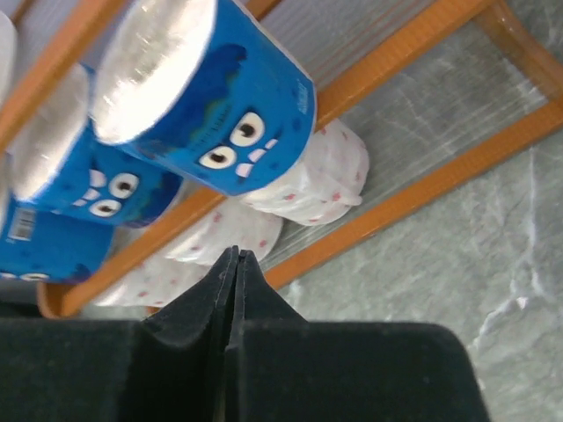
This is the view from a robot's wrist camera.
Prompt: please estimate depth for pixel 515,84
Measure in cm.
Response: Roughly 34.3 cm.

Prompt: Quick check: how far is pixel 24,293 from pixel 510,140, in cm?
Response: Roughly 77.8 cm.

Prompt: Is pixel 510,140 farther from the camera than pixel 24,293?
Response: No.

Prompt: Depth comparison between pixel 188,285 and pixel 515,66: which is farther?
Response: Pixel 188,285.

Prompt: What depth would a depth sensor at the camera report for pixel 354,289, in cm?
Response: Roughly 38.8 cm.

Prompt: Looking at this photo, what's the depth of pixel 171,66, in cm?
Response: Roughly 19.1 cm.

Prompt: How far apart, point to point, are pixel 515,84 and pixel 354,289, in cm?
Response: Roughly 23.3 cm.

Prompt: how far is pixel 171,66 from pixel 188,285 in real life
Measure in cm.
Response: Roughly 29.8 cm.

